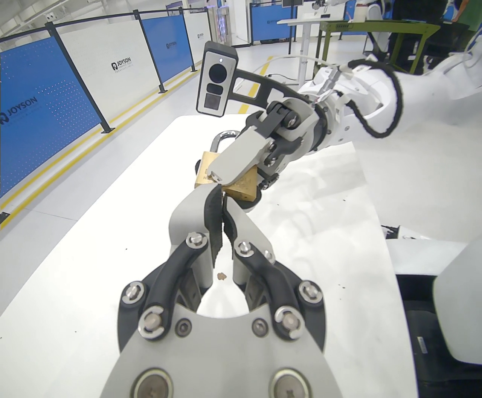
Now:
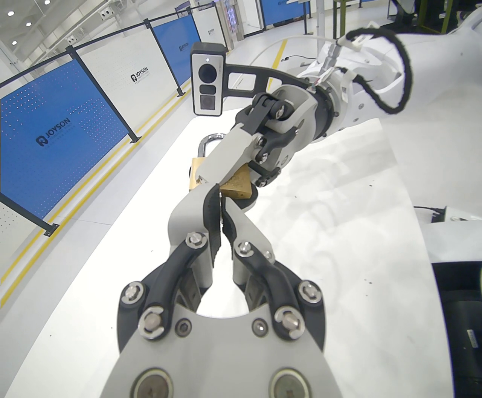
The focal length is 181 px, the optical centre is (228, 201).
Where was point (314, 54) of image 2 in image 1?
[295, 76]
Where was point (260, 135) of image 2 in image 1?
[272, 140]
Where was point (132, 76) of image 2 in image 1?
[113, 64]
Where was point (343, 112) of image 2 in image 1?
[334, 131]
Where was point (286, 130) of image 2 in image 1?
[293, 139]
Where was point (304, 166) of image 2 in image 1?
[286, 177]
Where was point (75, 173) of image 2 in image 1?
[35, 158]
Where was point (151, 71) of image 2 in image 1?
[134, 62]
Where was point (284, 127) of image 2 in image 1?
[291, 136]
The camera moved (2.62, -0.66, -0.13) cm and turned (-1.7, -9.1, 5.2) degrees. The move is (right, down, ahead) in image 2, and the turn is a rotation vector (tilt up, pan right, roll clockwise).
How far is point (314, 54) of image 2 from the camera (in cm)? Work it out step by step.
In image 1: (295, 76)
Lens distortion: too large to triangulate
Depth ≈ 254.7 cm
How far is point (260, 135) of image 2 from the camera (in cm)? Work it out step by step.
In image 1: (272, 140)
Lens distortion: small
Without the rotation = (272, 140) rotated by (1.7, 9.1, -5.2) degrees = (298, 125)
Shift in x = 298 - 260 = 38 px
Pixels from centre = 298 - 228 = 70 px
Depth = (focal length * move right - pixels from centre * move ahead) / shift = (181 * 2.62 - 70 * (-0.13)) / 38 = (474.22 - (-9.1)) / 38 = 483.32 / 38 = 12.7 cm
